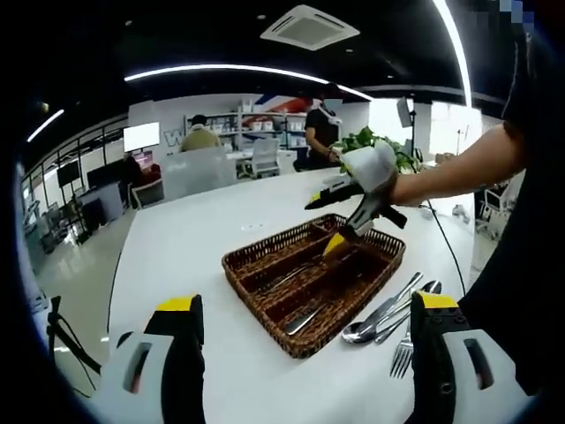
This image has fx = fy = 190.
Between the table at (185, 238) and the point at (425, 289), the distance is 650 mm.
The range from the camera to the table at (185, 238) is 502 mm.
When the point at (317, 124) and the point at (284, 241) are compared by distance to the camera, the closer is the point at (284, 241).
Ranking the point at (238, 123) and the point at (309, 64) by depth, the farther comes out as the point at (238, 123).
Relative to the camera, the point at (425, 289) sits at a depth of 292 mm.
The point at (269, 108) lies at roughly 4159 mm from the camera.
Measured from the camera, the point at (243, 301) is 306 mm away.
